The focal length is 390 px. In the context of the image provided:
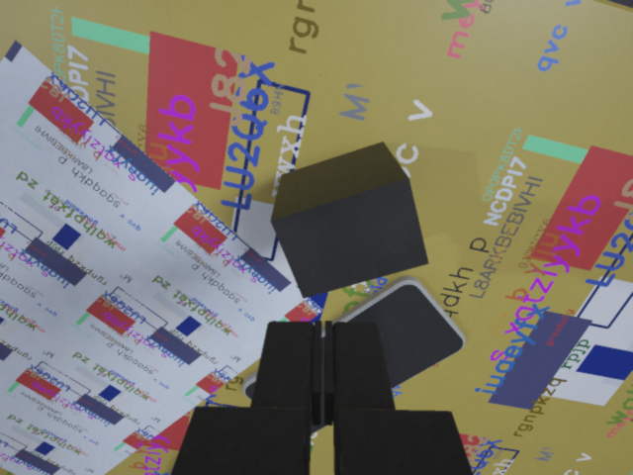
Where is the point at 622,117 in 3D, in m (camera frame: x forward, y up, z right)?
(0.197, 0.061, 0.155)

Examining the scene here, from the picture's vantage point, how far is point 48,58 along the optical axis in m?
0.183

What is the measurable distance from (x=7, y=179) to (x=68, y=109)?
5.6cm

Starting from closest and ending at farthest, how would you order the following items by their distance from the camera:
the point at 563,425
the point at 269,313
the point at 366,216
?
the point at 366,216, the point at 269,313, the point at 563,425

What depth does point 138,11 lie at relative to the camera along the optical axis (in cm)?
17.4

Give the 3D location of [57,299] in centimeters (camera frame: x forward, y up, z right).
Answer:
(24.3, -3.9, -16.2)

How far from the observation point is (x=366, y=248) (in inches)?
6.33

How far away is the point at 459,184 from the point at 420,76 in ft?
0.200

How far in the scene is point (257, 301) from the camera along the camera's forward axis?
9.67 inches

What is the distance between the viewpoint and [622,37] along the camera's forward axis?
18.1cm

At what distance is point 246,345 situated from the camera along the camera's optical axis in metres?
0.262

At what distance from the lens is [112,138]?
0.199m

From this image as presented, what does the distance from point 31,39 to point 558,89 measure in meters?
0.250

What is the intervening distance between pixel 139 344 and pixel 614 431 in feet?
1.190

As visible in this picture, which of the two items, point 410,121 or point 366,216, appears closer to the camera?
point 366,216

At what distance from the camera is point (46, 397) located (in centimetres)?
28.2

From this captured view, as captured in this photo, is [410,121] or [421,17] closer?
[421,17]
